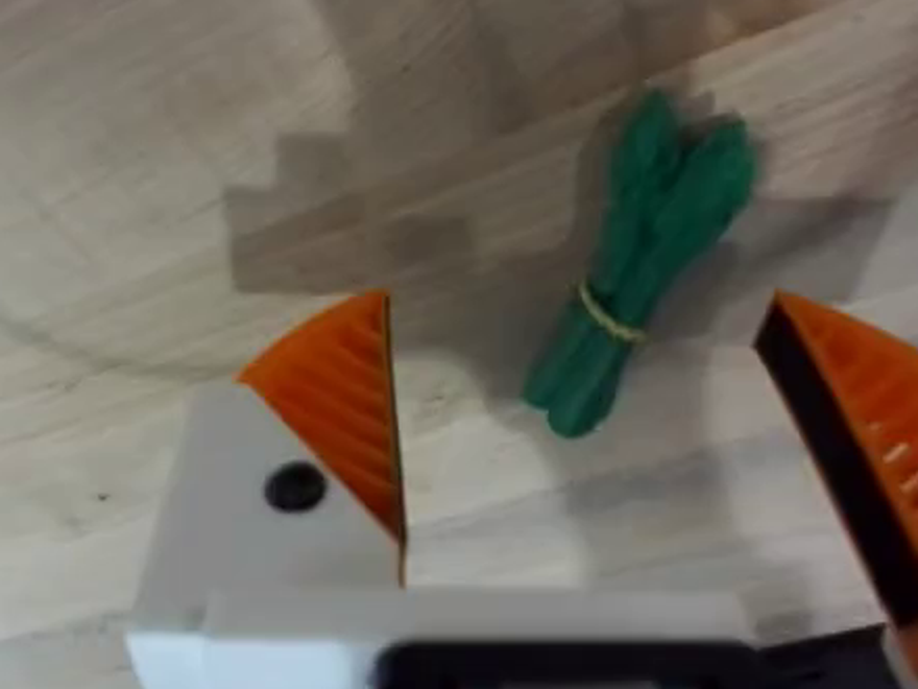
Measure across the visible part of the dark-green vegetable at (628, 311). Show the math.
Real size: about 10.2 cm
Edges: (582, 435), (699, 126)
Apparent size = sqrt((699 - 582)^2 + (435 - 126)^2) = 330 px
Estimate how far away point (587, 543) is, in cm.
29.2
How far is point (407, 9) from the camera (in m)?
0.19
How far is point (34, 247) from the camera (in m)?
0.23
